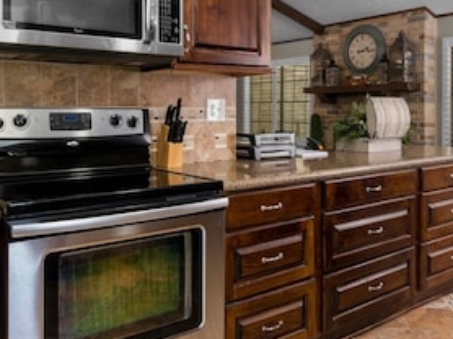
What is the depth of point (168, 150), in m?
2.275
